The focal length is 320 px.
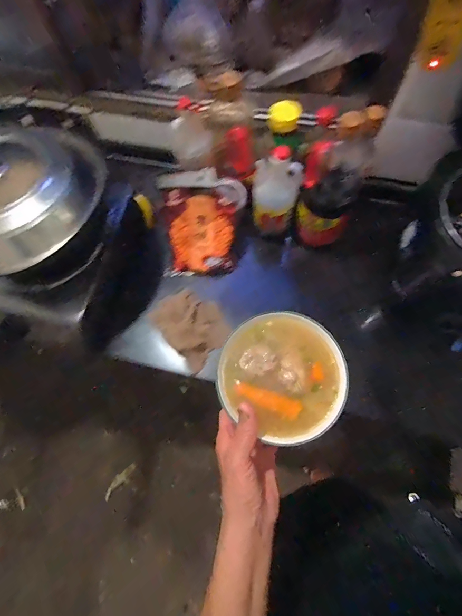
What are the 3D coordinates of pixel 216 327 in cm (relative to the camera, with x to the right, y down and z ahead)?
(-3.3, 4.4, 71.0)

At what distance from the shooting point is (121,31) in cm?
76.8

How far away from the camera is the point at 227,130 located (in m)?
0.637

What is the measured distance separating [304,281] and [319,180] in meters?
0.234

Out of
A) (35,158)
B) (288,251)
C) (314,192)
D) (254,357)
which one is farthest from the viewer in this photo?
(288,251)

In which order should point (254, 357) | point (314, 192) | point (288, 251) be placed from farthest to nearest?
point (288, 251), point (314, 192), point (254, 357)

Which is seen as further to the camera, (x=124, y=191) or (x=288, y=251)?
(x=288, y=251)

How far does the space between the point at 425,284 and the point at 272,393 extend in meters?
0.436

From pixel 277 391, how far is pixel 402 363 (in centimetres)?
43.3

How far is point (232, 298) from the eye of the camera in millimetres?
802

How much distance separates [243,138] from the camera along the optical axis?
0.642 meters

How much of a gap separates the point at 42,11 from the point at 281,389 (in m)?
0.969

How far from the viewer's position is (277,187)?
635 mm

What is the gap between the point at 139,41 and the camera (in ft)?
2.557

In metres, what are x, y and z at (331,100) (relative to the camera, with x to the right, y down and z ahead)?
(0.229, -0.471, 0.717)

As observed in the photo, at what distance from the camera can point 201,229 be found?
0.666 m

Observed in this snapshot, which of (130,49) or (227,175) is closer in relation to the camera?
(227,175)

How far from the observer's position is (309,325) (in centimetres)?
36.3

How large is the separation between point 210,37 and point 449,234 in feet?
2.324

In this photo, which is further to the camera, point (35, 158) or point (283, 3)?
point (283, 3)

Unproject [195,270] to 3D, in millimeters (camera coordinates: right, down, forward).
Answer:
(-81, -85, 716)

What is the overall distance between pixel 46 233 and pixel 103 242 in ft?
0.348

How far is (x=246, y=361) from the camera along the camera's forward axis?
36.7 cm
